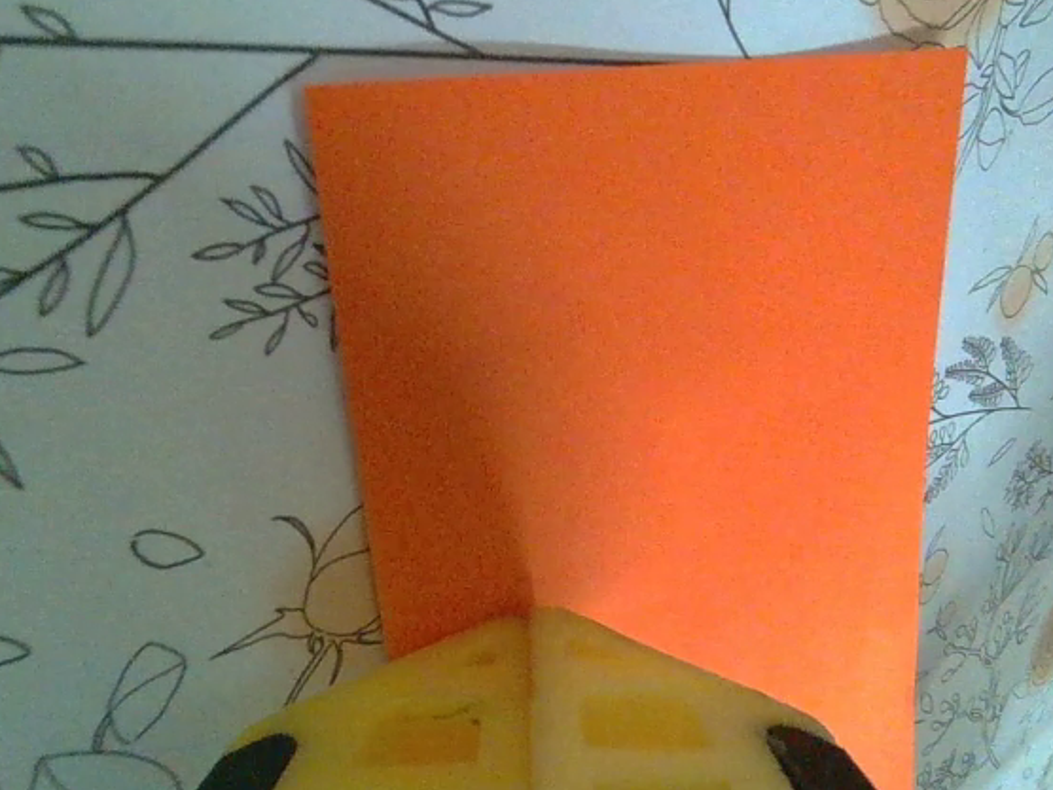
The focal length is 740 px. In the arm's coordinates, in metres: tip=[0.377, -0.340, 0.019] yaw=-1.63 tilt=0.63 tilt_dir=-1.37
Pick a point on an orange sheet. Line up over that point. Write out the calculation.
Orange sheet: at (637, 292)
Spot straight below the gripper: (526, 645)
Error right in the picture: about 0.014 m
Error up in the picture: about 0.044 m
Picture right, in the arm's axes = (cos(yaw), sin(yaw)) = (cos(-1.63), sin(-1.63)) = (-0.059, -0.998)
Picture up, in the arm's axes = (-sin(yaw), cos(yaw)) = (0.998, -0.059)
Move = error right * picture right + error up * picture up = 0.014 * (-0.059, -0.998) + 0.044 * (0.998, -0.059) = (0.043, -0.017) m
New position = tip + move = (0.377, -0.340) + (0.043, -0.017) = (0.420, -0.357) m
Distance to move = sqrt(0.043^2 + (-0.017)^2) = 0.046 m
Already lined up (within 0.02 m)? 0.046 >= 0.02, so no
